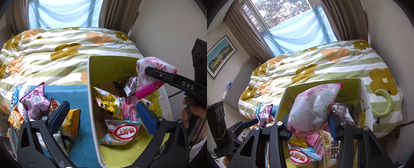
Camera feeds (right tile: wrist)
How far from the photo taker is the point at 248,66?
1.173 metres

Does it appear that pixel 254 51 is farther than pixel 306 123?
Yes

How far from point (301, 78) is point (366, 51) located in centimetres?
71.6

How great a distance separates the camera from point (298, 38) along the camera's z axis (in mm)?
1148

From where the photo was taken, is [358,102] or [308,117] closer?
[308,117]

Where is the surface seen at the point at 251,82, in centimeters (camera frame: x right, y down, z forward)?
(-87.4, -8.9, 95.6)

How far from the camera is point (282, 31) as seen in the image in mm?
1033

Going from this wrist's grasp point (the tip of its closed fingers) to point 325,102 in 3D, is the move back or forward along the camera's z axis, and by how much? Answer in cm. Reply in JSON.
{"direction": "back", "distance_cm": 3.6}

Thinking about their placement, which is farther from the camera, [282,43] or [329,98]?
[282,43]

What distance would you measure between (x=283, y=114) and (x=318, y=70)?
21.35 inches

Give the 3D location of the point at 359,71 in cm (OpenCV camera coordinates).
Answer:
(37.5, -12.6, 50.8)

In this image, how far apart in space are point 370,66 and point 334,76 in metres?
0.318

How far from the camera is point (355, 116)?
21.6cm

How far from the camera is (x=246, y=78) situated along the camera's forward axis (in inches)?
42.69

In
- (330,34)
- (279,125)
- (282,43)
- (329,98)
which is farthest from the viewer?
(282,43)

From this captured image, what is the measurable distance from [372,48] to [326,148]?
3.194 feet

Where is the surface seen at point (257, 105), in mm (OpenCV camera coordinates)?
(-635, 212, 788)

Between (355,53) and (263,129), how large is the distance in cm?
81.9

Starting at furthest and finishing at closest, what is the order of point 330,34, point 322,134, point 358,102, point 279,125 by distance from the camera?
point 330,34
point 358,102
point 322,134
point 279,125

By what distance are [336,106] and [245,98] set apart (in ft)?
3.861

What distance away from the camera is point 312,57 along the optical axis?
2.698 ft

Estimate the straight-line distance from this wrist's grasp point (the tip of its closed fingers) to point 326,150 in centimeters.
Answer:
11.6

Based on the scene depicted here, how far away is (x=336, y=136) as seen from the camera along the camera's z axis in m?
0.064

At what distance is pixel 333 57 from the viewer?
694 mm

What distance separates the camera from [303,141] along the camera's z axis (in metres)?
0.185

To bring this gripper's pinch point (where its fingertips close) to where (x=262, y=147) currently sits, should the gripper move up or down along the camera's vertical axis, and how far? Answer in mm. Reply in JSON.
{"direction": "down", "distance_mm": 22}

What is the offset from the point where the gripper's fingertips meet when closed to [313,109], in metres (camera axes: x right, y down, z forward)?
(0.003, -0.012, -0.041)
